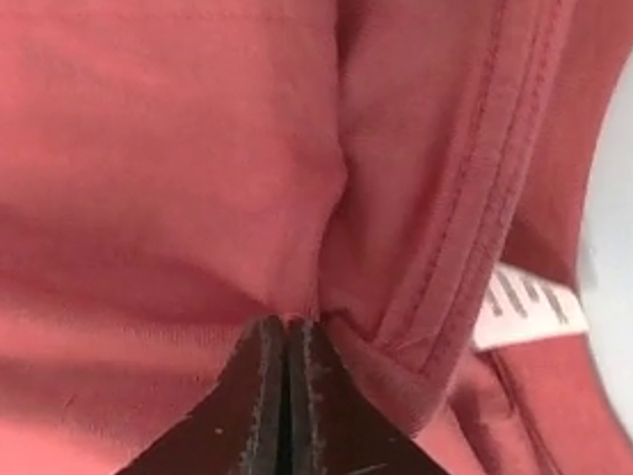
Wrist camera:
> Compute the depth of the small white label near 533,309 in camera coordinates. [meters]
Depth: 0.168 m.
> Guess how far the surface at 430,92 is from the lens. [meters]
That's 0.141 m.
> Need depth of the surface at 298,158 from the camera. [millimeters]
Around 148 mm.
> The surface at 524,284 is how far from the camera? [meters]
That's 0.164 m.
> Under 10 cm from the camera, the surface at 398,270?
no
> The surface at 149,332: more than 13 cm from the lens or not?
yes
